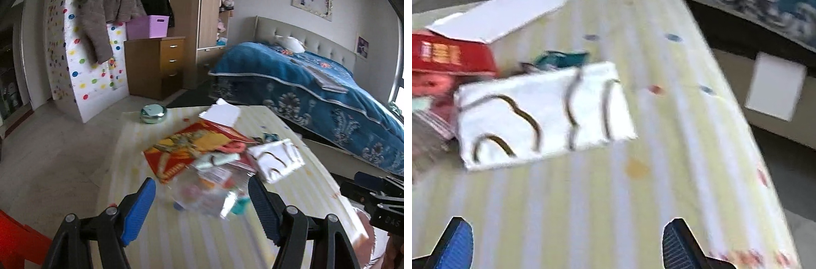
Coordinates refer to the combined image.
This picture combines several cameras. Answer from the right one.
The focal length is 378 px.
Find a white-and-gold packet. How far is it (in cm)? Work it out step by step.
Pixel: (544, 115)
Opposite edges: (455, 132), (625, 97)
Size in pixels = sqrt((625 - 455)^2 + (132 - 97)^2) = 174 px
Physical size ≈ 12.0 cm
Distance from the camera = focal length * physical size / size in pixels = 378 * 12.0 / 174 = 26.1 cm
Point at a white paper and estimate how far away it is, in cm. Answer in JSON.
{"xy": [501, 17], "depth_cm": 38.1}
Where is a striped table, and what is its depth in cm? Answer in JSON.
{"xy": [562, 267], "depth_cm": 19.6}
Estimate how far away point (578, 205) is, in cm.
22.4
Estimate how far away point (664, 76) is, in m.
0.300
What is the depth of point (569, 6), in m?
0.405
